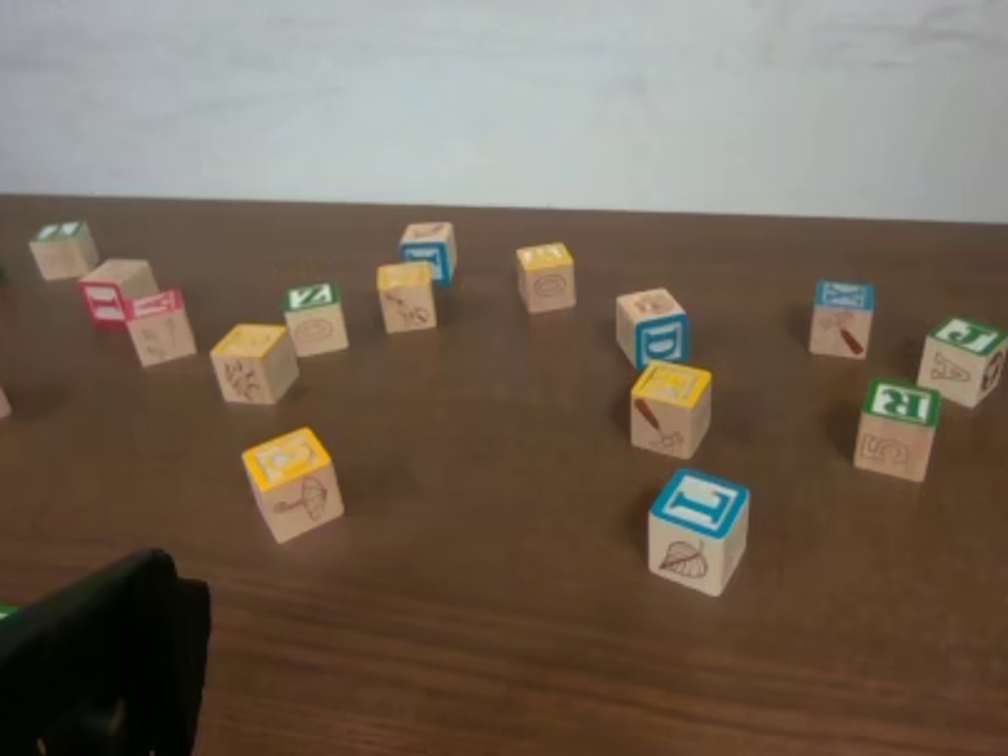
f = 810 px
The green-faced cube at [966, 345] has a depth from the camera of 16.2in.
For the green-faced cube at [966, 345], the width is 1.7in.
